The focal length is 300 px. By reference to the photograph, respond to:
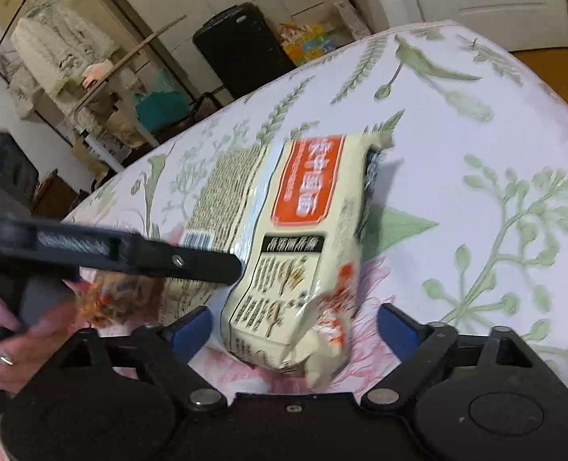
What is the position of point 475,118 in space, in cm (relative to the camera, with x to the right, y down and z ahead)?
(14.8, -8.9, 18.8)

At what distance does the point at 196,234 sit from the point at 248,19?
4.685 feet

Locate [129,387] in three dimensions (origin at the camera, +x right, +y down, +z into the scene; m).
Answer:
(-0.034, 0.034, 0.053)

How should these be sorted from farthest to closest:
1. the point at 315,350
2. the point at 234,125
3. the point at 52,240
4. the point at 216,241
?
1. the point at 234,125
2. the point at 216,241
3. the point at 315,350
4. the point at 52,240

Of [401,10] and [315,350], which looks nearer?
[315,350]

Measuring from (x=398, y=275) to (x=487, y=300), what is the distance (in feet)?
0.170

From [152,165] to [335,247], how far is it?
448 mm

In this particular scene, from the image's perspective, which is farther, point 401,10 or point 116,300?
point 401,10

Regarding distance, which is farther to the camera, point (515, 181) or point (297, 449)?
point (515, 181)

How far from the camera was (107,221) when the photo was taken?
46.0 centimetres

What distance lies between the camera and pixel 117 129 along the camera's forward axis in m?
1.464

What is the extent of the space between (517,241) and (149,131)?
1620 mm

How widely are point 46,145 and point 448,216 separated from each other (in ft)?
7.278

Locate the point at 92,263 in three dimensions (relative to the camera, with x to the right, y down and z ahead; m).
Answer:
(-0.079, 0.013, 0.106)

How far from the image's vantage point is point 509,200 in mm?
141

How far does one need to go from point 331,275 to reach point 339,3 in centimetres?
164.9

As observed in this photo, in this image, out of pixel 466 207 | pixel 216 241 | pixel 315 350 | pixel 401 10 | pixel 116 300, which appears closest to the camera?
pixel 315 350

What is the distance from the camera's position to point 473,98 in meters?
0.200

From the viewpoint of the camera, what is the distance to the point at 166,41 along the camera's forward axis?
4.490 feet

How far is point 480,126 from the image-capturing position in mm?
181

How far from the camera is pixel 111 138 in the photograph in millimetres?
1555

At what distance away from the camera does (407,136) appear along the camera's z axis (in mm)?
213

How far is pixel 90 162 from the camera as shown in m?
1.664
